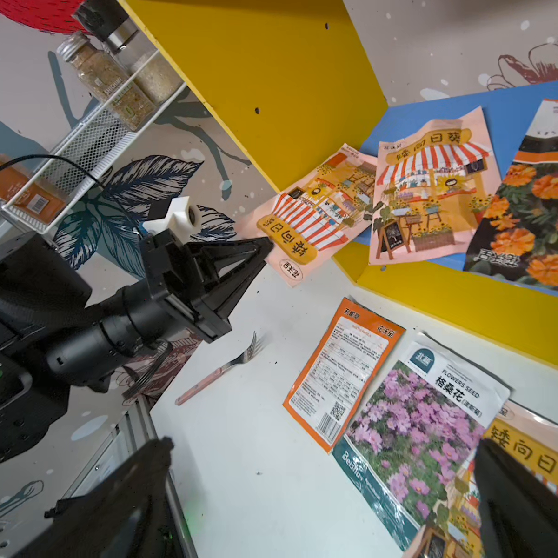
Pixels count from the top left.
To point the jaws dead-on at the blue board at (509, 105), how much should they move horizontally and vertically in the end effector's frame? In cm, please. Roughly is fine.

Translate 18 cm to the right and 9 cm up.

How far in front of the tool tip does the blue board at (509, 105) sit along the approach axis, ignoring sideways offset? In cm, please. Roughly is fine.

Estimated 28 cm.

